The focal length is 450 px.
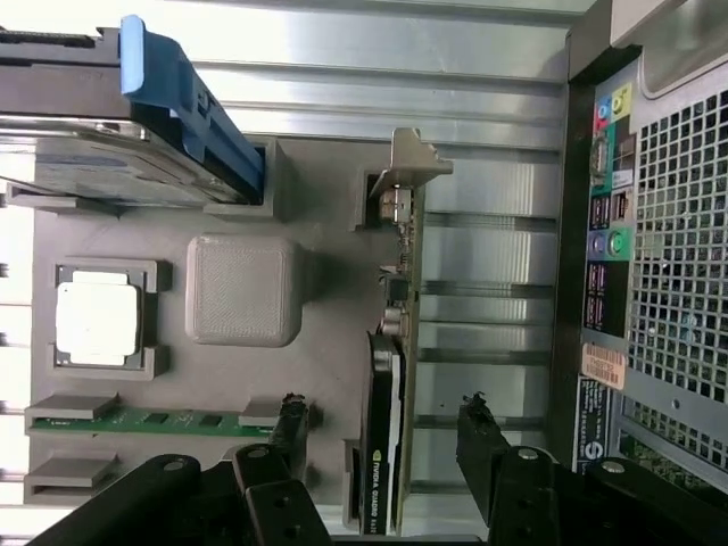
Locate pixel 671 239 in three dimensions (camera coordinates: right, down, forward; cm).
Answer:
(13.0, -1.6, 18.6)

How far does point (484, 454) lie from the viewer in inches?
4.43

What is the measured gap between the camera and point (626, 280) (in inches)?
8.31

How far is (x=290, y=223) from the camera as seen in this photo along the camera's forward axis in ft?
0.83

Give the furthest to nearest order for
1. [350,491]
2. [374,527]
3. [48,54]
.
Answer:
[350,491]
[374,527]
[48,54]

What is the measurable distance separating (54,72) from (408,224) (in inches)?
4.76

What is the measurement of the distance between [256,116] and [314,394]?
0.16 m

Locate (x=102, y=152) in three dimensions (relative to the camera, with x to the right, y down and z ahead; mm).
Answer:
(-72, -35, 124)

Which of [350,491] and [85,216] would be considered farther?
[85,216]

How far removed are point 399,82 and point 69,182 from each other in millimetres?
176

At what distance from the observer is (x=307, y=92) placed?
25.6 cm

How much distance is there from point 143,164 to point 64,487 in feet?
0.64

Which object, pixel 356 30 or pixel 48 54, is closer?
pixel 48 54

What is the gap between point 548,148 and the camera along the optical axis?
0.26m

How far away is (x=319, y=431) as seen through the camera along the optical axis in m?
0.26

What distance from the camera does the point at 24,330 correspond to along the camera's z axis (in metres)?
0.26

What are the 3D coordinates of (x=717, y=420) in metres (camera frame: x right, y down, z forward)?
(0.125, 0.050, 0.156)

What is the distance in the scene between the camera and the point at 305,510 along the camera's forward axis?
79mm

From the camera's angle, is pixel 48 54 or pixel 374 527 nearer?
pixel 48 54

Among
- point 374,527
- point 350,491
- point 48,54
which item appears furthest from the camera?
point 350,491

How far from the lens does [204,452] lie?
251 mm

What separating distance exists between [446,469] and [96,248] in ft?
0.78

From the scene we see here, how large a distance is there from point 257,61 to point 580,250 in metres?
0.21
